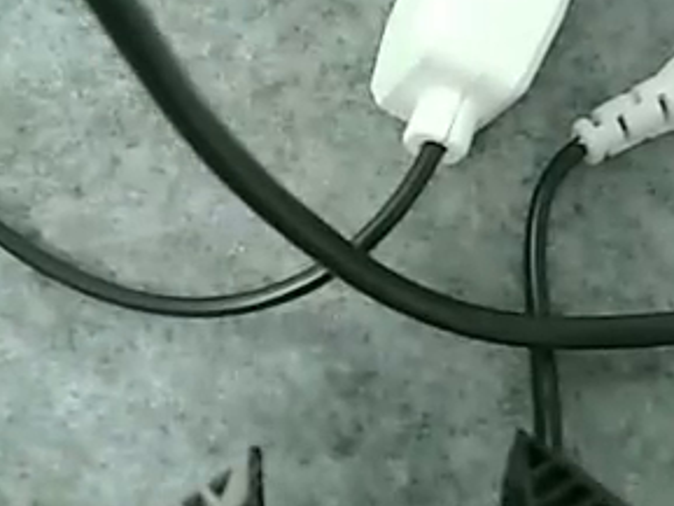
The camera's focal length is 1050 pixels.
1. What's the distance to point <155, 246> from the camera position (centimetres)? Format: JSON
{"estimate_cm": 17.2}
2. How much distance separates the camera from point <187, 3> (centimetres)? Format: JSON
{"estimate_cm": 18.5}
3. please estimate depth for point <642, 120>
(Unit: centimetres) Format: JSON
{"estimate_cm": 17.0}
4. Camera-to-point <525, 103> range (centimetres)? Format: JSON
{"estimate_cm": 18.1}
